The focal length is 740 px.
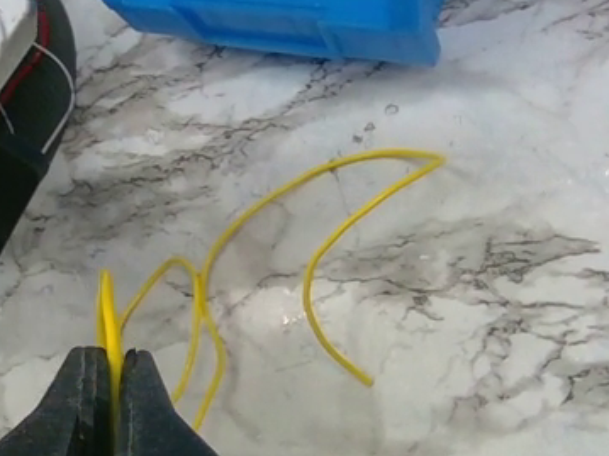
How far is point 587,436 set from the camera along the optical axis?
11.47 inches

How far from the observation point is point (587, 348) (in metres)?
0.299

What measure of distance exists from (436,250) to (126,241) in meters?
0.152

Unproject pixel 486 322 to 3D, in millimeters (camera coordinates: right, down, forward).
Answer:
(70, 38, 312)

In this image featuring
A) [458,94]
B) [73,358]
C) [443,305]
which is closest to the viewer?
[73,358]

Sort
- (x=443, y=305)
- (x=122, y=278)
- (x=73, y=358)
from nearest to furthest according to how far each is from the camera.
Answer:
(x=73, y=358) → (x=443, y=305) → (x=122, y=278)

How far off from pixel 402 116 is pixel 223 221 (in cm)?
9.4

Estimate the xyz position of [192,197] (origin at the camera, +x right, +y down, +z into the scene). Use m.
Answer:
(-0.056, -0.015, 0.366)

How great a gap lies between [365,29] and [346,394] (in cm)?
14.8

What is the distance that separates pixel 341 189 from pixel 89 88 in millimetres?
161

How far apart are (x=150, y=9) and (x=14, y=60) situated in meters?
0.131

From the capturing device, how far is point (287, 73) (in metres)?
0.367

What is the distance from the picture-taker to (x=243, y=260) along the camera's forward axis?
35.0 cm

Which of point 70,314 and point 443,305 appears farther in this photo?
point 70,314

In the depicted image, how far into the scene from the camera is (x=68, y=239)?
15.12 inches

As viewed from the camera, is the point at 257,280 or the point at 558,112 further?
the point at 257,280

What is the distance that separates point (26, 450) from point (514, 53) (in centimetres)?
29.4

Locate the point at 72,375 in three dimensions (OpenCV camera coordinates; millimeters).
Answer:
(-39, 25, 119)

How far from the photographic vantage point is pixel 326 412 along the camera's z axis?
1.051 ft

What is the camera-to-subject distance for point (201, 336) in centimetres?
34.6

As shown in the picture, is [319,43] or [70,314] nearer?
[319,43]

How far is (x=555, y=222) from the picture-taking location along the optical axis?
31.3cm

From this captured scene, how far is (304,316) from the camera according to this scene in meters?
0.334
